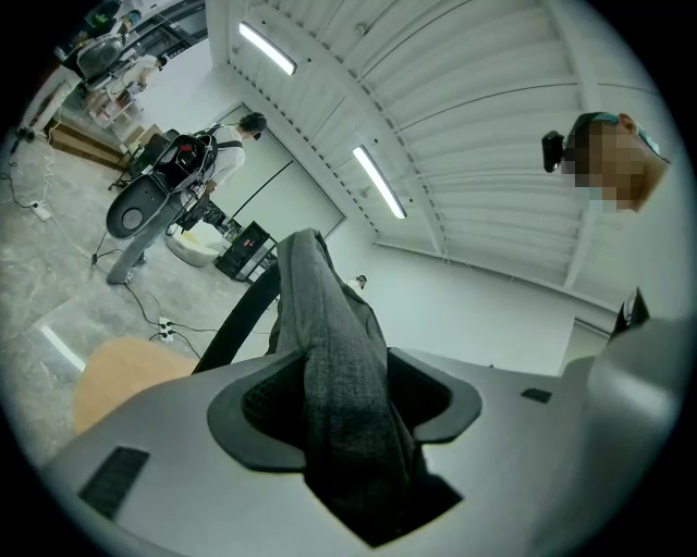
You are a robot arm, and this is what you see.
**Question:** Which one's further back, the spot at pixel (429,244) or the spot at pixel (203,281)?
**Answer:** The spot at pixel (429,244)

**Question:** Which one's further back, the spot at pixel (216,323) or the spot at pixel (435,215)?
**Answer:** The spot at pixel (435,215)

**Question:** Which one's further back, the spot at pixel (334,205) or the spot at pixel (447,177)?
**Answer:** The spot at pixel (334,205)

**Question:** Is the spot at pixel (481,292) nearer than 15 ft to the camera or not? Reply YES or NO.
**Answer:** YES

